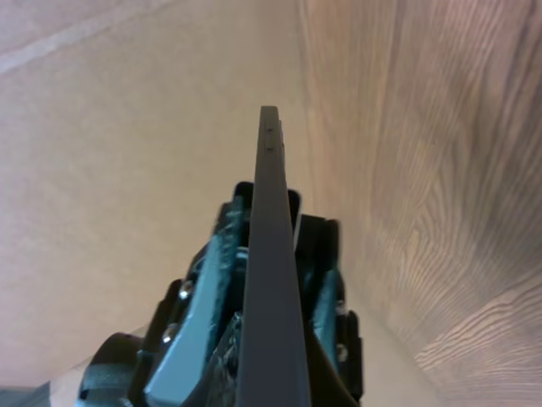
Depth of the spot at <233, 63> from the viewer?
roughly 46.4 cm
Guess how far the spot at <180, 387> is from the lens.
roughly 13.5 cm
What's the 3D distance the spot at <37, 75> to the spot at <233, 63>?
roughly 21.3 cm
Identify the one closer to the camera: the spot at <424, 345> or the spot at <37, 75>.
the spot at <37, 75>
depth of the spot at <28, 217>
roughly 49.1 cm
